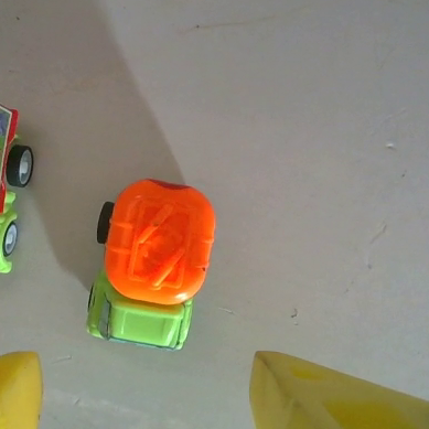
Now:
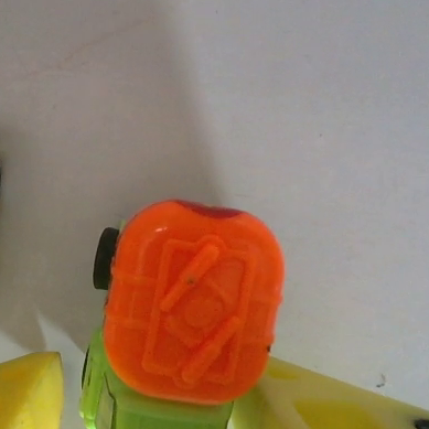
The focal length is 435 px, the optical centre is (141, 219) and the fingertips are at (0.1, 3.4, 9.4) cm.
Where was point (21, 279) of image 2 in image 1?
[45, 237]
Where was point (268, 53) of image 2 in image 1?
[222, 83]
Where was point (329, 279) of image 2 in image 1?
[259, 241]
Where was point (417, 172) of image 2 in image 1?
[321, 169]
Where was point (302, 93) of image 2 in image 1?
[244, 111]
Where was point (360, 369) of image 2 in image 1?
[278, 304]
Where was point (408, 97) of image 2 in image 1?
[317, 117]
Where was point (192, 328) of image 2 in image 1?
[156, 254]
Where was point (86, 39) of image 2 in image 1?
[95, 70]
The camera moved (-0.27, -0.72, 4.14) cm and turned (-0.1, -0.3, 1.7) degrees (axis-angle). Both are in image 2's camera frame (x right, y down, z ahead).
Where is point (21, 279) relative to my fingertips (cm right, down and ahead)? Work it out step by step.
In image 1: (45, 237)
Lens distortion: small
Corrected for the turn = (45, 237) rotated by (0.1, 0.3, -1.7) degrees = (48, 239)
Parallax in y = 239 - 279 = -40 px
Pixels from centre = 239 - 219 = 20 px
Depth = (focal length * move down - pixels from centre * move ahead) / parallax = (435 * (-0.72) - 20 * 4.14) / (-40) = (-313.2 - 82.8) / (-40) = -396 / (-40) = 9.9 cm
Right of the camera = (x - centre x) * depth / focal length = (21 - 141) * 9.9 / 435 = -2.7 cm
Down from the camera = (y - centre y) * depth / focal length = (279 - 219) * 9.9 / 435 = 1.4 cm
Offset = (right, down, depth) - fingertips = (-2.7, 1.4, 9.9) - (0.1, 3.4, 9.4) = (-2.8, -2.0, 0.5) cm
Between the fingers? maybe
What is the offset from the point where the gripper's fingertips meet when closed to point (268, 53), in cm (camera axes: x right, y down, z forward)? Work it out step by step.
In image 1: (222, 83)
Lens distortion: small
Corrected for the turn = (222, 83) rotated by (0.1, 0.3, -1.7) degrees = (220, 80)
Parallax in x = 220 - 268 = -48 px
Pixels from centre = 220 - 141 = 79 px
Depth = (focal length * move right - pixels from centre * move ahead) / parallax = (435 * (-0.27) - 79 * 4.14) / (-48) = (-117.45 - 327.06) / (-48) = -444.51 / (-48) = 9.3 cm
Right of the camera = (x - centre x) * depth / focal length = (268 - 141) * 9.3 / 435 = 2.7 cm
Down from the camera = (y - centre y) * depth / focal length = (53 - 219) * 9.3 / 435 = -3.5 cm
Offset = (right, down, depth) - fingertips = (2.7, -3.5, 9.3) - (0.1, 3.4, 9.4) = (2.6, -6.9, -0.1) cm
Between the fingers? no
